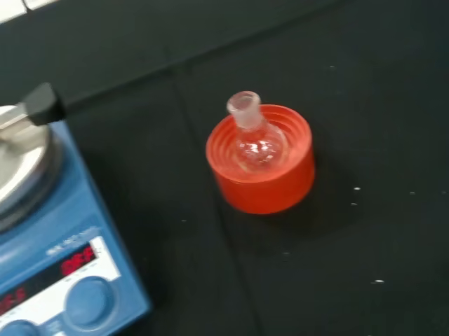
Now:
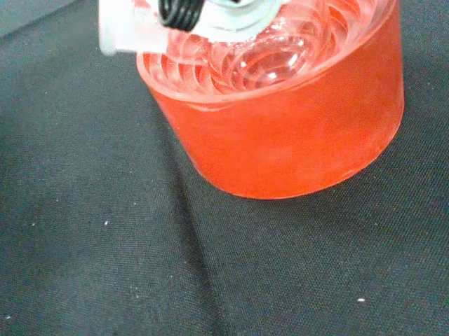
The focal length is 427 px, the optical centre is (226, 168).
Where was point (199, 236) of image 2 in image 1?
[228, 228]
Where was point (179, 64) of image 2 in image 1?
[223, 156]
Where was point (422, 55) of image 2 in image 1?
[326, 152]
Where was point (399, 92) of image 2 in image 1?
[310, 174]
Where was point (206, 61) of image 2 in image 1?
[233, 154]
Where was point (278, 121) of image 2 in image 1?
[263, 189]
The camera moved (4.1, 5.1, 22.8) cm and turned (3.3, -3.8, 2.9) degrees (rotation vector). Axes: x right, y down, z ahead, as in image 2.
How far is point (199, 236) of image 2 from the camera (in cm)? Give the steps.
In image 1: (228, 228)
Lens distortion: small
With the camera's turn undone = (228, 228) rotated by (-3.3, 3.8, -2.9) degrees = (260, 253)
Parallax in x = 260 - 199 = 61 px
Pixels from centre = 260 - 226 = 34 px
Depth = (focal length * move right - pixels from centre * move ahead) / parallax = (427 * 4.1 - 34 * 22.8) / 61 = (1750.7 - 775.2) / 61 = 975.5 / 61 = 16.0 cm
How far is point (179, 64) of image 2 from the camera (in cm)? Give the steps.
In image 1: (223, 156)
Lens distortion: small
With the camera's turn undone = (223, 156) rotated by (-3.3, 3.8, -2.9) degrees = (251, 180)
Parallax in y = 180 - 64 = 116 px
Pixels from centre = 180 - 168 = 12 px
Depth = (focal length * move down - pixels from centre * move ahead) / parallax = (427 * 5.1 - 12 * 22.8) / 116 = (2177.7 - 273.6) / 116 = 1904.1 / 116 = 16.4 cm
